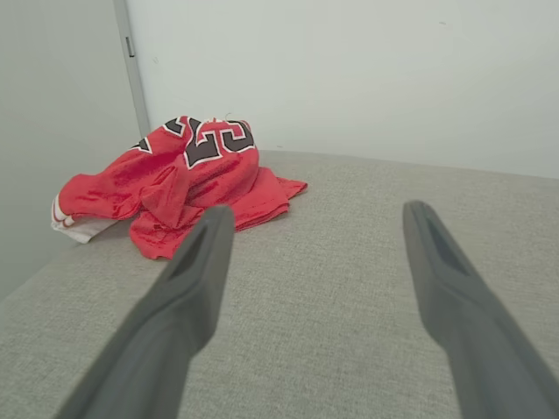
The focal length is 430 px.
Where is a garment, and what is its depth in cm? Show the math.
Position in the image: (190, 169)
Edge pixels: (58, 230), (258, 155)
Span in the image = sqrt((258 - 58)^2 + (230 - 155)^2) = 214 px
Actual span ≈ 19.3 cm
Distance from the camera = focal length * actual span / span in the image = 430 * 19.3 / 214 = 38.8 cm
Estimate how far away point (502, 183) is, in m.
0.486
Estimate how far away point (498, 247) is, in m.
0.358
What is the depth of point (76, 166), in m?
0.679
